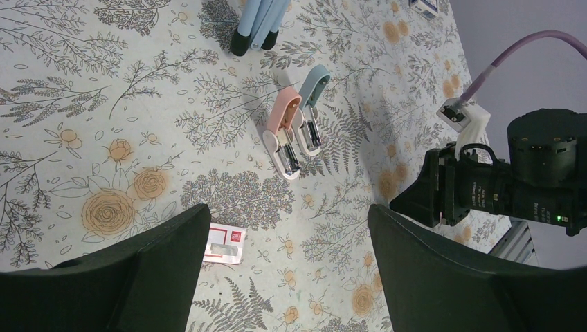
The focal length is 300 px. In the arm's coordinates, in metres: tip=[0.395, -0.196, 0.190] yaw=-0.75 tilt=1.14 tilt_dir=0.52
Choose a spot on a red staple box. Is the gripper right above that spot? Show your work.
Red staple box: pixel (226, 243)
Spot straight below the gripper: (193, 213)
Offset right in the image ≈ 0.029 m
Offset up in the image ≈ -0.029 m
Image right, in the arm's axes = (cos(yaw), sin(yaw)) = (cos(-0.75), sin(-0.75)) = (0.732, -0.682)
Image up, in the arm's axes = (-sin(yaw), cos(yaw)) = (0.682, 0.732)
Move = offset right × image right + offset up × image up = 0.029 × (0.732, -0.682) + (-0.029) × (0.682, 0.732) = (0.001, -0.041) m
Goal = tip + move = (0.395, -0.196) + (0.001, -0.041) = (0.396, -0.237) m
Length of the move = √(0.001² + (-0.041)²) = 0.041 m
Lined up (within 0.02 m)? 0.041 ≥ 0.02, so no
